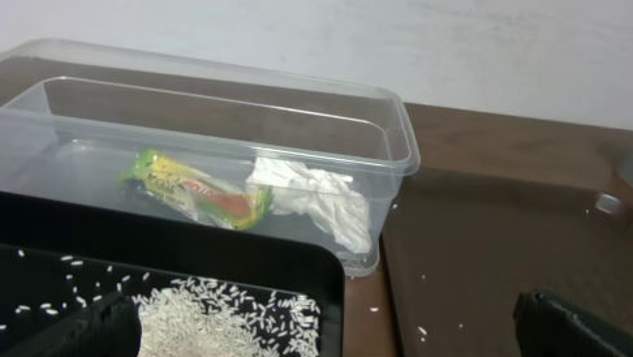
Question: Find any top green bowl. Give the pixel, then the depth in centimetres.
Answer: The camera can't see the top green bowl from here.

